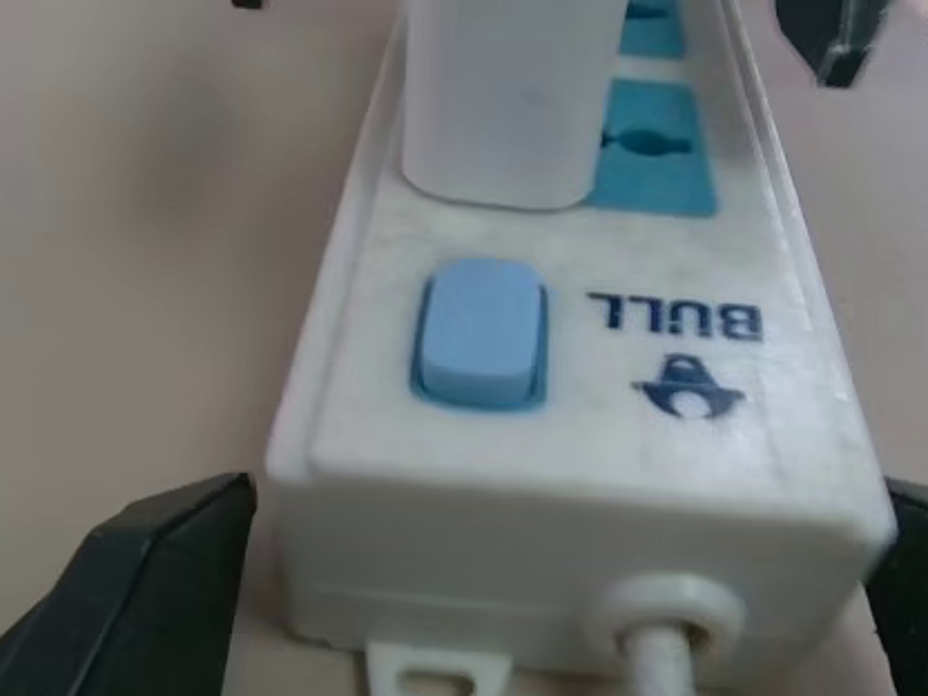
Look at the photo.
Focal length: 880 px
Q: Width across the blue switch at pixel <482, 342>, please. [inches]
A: 0.5 in
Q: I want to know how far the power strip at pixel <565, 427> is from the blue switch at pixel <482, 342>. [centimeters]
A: 1.1 cm
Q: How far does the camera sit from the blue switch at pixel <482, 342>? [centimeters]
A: 8.1 cm
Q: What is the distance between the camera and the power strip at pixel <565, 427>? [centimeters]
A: 7.9 cm
